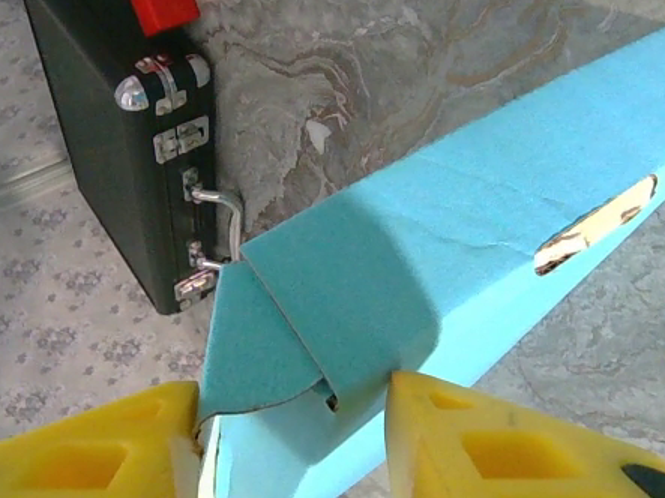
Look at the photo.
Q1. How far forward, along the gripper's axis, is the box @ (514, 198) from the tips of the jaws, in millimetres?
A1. 33 mm.

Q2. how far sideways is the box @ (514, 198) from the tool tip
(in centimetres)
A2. Right 4.3 cm.

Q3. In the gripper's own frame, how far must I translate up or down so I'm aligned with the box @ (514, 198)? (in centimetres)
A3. Up 2.0 cm.

